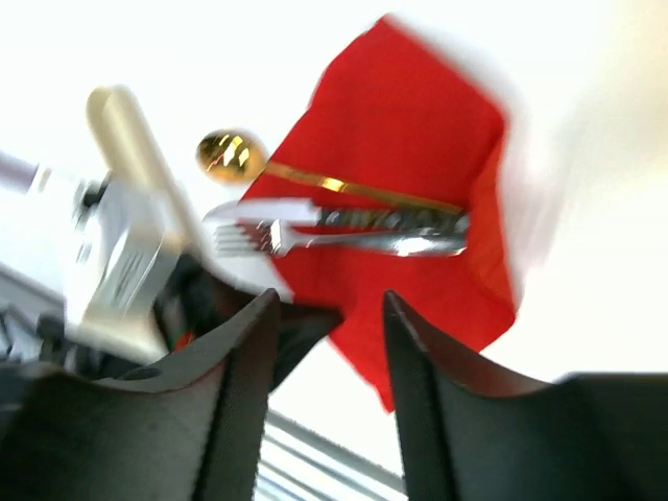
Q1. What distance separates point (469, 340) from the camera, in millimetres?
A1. 270 millimetres

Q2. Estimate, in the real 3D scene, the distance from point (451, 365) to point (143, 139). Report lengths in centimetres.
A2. 37.2 centimetres

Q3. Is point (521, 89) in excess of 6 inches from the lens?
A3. Yes

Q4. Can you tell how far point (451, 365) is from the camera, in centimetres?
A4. 8.2 centimetres

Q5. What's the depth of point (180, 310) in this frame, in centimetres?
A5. 19.2 centimetres

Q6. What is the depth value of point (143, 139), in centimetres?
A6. 37.1 centimetres

